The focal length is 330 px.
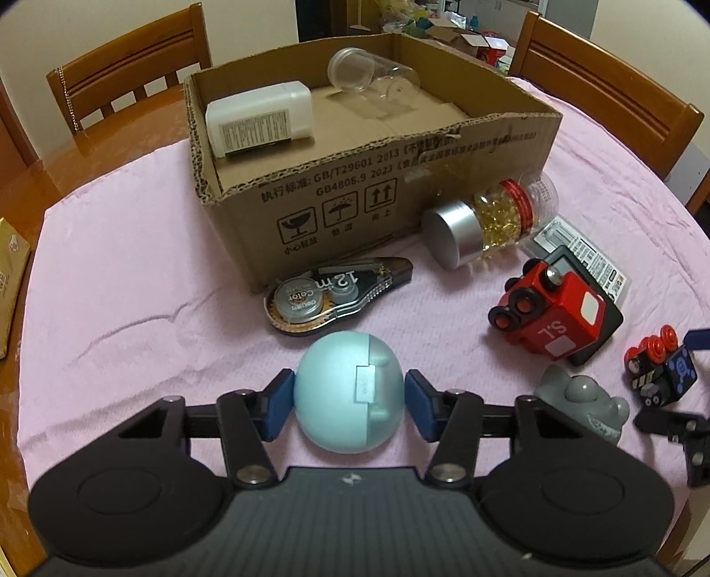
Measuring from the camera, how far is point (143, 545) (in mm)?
34

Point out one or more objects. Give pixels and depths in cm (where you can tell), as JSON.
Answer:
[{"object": "white bottle", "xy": [258, 120], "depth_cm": 21.1}, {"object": "open cardboard box", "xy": [399, 178], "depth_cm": 16.6}, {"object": "correction tape", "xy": [329, 293], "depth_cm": 17.6}, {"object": "capsule bottle", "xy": [492, 218], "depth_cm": 17.4}, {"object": "red toy truck", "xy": [545, 311], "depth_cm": 13.8}, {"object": "clear jar", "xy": [372, 80]}]

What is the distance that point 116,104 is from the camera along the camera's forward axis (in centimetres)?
50.9

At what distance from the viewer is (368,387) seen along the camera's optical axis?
0.13 metres

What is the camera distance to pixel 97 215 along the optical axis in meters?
0.23

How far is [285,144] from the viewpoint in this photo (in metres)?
0.24

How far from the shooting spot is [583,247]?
0.652 feet

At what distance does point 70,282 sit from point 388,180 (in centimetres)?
25.5

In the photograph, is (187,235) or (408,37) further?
(408,37)

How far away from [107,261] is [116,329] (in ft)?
0.23

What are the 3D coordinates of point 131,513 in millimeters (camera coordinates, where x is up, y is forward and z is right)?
(-39, 40, -40)

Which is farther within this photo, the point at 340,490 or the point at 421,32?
the point at 421,32

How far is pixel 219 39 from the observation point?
1310 mm

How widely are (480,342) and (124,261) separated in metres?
0.25

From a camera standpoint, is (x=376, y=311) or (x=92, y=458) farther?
(x=376, y=311)

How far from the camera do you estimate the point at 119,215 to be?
0.764 ft

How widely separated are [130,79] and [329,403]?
79.2cm

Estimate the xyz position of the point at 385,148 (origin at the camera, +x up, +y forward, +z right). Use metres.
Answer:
(0.072, 0.145, 0.016)
